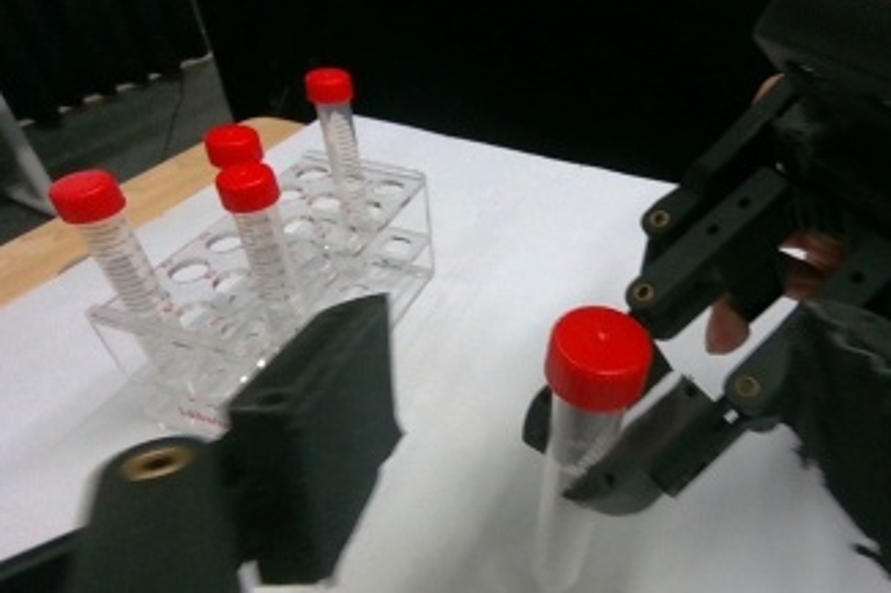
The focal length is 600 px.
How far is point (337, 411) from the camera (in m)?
0.077
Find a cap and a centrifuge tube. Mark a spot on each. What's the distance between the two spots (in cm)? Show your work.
Cap: pixel (247, 184), depth ≈ 21.5 cm
Centrifuge tube: pixel (597, 362), depth ≈ 11.6 cm
Gap across the image ≈ 13.0 cm
Depth gap = 21.5 - 11.6 = 9.9 cm
Total distance = √(gap across the image² + depth gap²) = √(13.0² + 9.9²) = 16.3 cm
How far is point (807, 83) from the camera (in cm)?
13.6
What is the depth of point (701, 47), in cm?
84.0
